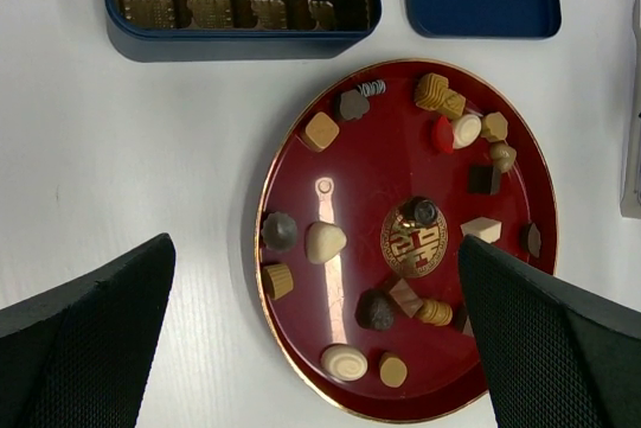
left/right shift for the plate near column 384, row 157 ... 0.055 m to the right
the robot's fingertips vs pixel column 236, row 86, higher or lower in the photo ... lower
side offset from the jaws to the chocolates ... 0.129 m to the right
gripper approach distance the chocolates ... 0.225 m
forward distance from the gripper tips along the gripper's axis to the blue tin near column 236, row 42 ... 0.185 m
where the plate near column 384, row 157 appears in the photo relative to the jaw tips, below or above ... above
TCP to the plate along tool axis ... 0.193 m
